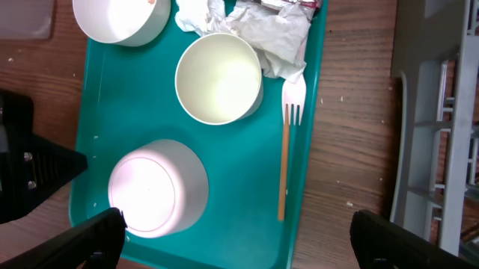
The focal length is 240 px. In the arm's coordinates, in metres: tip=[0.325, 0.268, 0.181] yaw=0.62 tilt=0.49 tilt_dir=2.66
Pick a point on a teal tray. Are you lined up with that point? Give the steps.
Teal tray: at (133, 115)
Where the gripper would land: (275, 165)
Gap right in the picture ~ -0.188 m
Gap up in the picture ~ 0.059 m
Picture right, in the arm's axes = (cos(yaw), sin(yaw)) = (cos(0.62), sin(0.62)) = (0.814, 0.581)
Picture up, in the arm's axes = (-sin(yaw), cos(yaw)) = (-0.581, 0.814)
Move = gap right * picture right + gap up * picture up = -0.188 * (0.814, 0.581) + 0.059 * (-0.581, 0.814) = (-0.187, -0.061) m
Target = tip + move = (0.325, 0.268) + (-0.187, -0.061) = (0.138, 0.207) m
Length of the move = sqrt((-0.187)**2 + (-0.061)**2) = 0.197 m
Lined up (within 0.02 m)? 0.197 >= 0.02, so no
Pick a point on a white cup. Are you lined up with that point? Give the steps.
White cup: at (125, 22)
Where the gripper would land: (275, 165)
Gap right in the picture ~ -0.199 m
Gap up in the picture ~ 0.183 m
Picture right, in the arm's axes = (cos(yaw), sin(yaw)) = (cos(0.62), sin(0.62)) = (0.814, 0.581)
Picture up, in the arm's axes = (-sin(yaw), cos(yaw)) = (-0.581, 0.814)
Move = gap right * picture right + gap up * picture up = -0.199 * (0.814, 0.581) + 0.183 * (-0.581, 0.814) = (-0.268, 0.033) m
Target = tip + move = (0.325, 0.268) + (-0.268, 0.033) = (0.057, 0.301) m
Length of the move = sqrt((-0.268)**2 + 0.033**2) = 0.270 m
Lined up (within 0.02 m)? 0.270 >= 0.02, so no
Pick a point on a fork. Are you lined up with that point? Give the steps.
Fork: at (293, 98)
Where the gripper would land: (275, 165)
Gap right in the picture ~ 0.019 m
Gap up in the picture ~ 0.073 m
Picture right, in the arm's axes = (cos(yaw), sin(yaw)) = (cos(0.62), sin(0.62)) = (0.814, 0.581)
Picture up, in the arm's axes = (-sin(yaw), cos(yaw)) = (-0.581, 0.814)
Move = gap right * picture right + gap up * picture up = 0.019 * (0.814, 0.581) + 0.073 * (-0.581, 0.814) = (-0.027, 0.070) m
Target = tip + move = (0.325, 0.268) + (-0.027, 0.070) = (0.298, 0.338) m
Length of the move = sqrt((-0.027)**2 + 0.070**2) = 0.075 m
Lined up (within 0.02 m)? 0.075 >= 0.02, so no
